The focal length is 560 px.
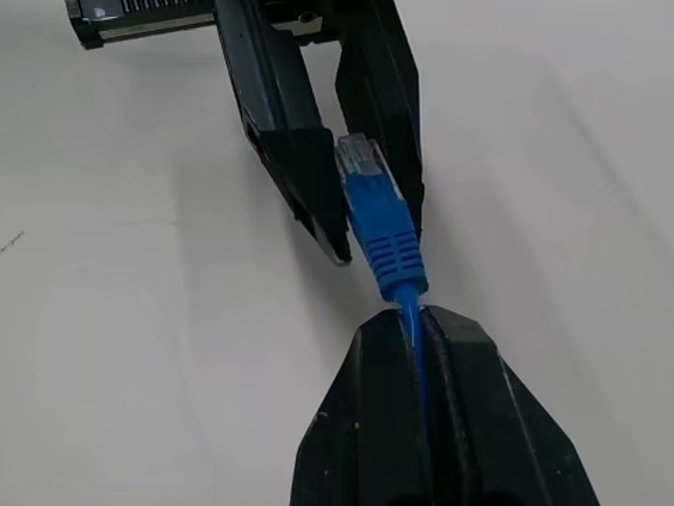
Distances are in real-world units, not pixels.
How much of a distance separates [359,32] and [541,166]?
11.1 cm

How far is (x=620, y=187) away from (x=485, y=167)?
55 millimetres

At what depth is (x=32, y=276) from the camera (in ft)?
0.59

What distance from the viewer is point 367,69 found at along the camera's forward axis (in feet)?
0.45

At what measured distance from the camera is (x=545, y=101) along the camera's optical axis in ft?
0.79

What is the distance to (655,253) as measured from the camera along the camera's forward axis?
0.20 meters

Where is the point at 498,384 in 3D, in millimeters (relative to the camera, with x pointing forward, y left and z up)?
(70, -21, -17)

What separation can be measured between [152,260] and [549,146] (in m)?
0.16

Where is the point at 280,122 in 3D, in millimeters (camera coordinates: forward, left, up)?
(124, 12, 29)

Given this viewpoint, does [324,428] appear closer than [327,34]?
Yes

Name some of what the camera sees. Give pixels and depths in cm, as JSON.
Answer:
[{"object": "blue boot", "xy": [383, 234], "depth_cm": 11.1}]

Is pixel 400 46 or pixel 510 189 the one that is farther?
pixel 510 189

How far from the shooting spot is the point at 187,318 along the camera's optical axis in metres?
0.17

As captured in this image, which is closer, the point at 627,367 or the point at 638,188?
the point at 627,367

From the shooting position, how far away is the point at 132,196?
0.20 m

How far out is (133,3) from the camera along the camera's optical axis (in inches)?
5.86

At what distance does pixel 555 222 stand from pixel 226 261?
120mm

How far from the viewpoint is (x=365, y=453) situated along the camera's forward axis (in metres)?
0.06
